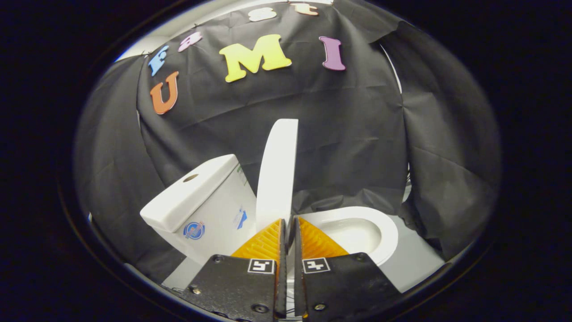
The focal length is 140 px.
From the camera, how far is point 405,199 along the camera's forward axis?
3.151 ft

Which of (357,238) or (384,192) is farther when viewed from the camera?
(384,192)

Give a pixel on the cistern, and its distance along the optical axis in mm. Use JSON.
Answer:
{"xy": [197, 197], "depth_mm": 237}

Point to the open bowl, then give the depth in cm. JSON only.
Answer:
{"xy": [357, 230], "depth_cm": 45.2}

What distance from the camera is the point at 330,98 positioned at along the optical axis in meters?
0.780

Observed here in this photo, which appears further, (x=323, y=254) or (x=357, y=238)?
(x=357, y=238)

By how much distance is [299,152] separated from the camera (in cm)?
94.0

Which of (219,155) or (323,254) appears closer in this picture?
(323,254)

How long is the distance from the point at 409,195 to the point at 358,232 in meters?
0.964

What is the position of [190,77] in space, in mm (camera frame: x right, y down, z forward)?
(-674, -669, 607)

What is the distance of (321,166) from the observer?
38.77 inches

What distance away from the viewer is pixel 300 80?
0.713 m

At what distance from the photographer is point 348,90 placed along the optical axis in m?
0.748

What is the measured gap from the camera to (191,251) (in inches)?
6.47

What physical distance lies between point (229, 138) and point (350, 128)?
0.786 m

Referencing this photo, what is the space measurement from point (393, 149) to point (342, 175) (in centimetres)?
45.0

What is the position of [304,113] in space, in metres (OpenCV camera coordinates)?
(0.085, -0.341, 0.819)

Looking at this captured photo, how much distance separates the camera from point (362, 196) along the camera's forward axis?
105.2cm

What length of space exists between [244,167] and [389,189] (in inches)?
45.78
